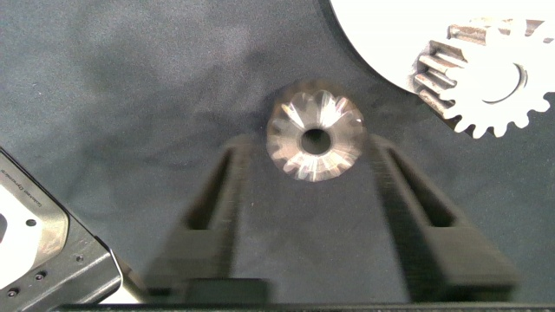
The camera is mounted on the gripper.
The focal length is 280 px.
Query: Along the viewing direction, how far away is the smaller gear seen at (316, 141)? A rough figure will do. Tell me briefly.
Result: It's about 11 centimeters away.
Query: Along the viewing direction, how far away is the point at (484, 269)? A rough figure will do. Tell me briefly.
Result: It's about 6 centimeters away.
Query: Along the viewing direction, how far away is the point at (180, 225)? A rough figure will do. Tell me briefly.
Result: It's about 8 centimeters away.
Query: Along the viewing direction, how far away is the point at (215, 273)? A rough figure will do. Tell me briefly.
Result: It's about 7 centimeters away.
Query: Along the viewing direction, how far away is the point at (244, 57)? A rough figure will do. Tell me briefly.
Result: It's about 13 centimeters away.
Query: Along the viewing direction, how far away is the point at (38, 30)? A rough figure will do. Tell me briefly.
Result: It's about 13 centimeters away.
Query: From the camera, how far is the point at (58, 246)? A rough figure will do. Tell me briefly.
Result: 27 centimeters from the camera.
